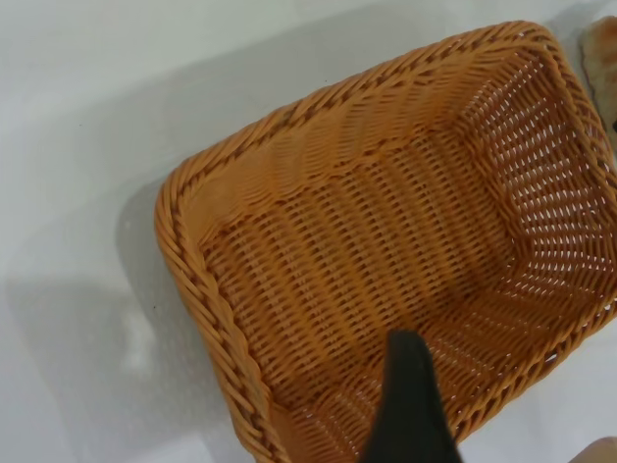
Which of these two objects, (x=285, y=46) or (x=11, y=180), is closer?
(x=11, y=180)

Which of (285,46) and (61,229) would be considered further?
(285,46)

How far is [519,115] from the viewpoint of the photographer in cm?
42.0

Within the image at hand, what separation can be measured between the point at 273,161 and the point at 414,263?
14.1cm

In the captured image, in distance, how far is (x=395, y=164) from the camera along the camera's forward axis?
432 millimetres

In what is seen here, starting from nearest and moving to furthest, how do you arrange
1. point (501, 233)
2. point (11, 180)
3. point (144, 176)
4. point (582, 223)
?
point (11, 180) → point (144, 176) → point (582, 223) → point (501, 233)

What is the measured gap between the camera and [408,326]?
0.416 m

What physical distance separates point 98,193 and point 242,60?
0.132 m

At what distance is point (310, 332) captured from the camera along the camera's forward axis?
0.386m

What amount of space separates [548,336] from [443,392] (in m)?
0.078

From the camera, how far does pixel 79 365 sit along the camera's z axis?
34.4 cm

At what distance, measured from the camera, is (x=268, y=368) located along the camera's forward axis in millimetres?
372

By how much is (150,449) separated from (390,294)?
0.181 meters

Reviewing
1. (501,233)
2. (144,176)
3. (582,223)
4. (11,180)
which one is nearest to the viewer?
(11,180)

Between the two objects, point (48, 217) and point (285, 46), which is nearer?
point (48, 217)

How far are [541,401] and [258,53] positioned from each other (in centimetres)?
33.7

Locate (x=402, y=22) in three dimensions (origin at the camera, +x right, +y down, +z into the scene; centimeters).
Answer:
(7.2, -16.0, 46.3)

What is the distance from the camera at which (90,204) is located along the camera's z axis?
0.358 metres

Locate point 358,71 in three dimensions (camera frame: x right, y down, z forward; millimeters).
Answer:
(37, -118, 443)

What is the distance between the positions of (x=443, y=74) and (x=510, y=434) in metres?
0.269

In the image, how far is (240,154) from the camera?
30.3 centimetres

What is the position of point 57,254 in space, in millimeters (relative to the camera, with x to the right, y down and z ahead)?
(-143, 13, 347)

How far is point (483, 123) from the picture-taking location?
17.51 inches
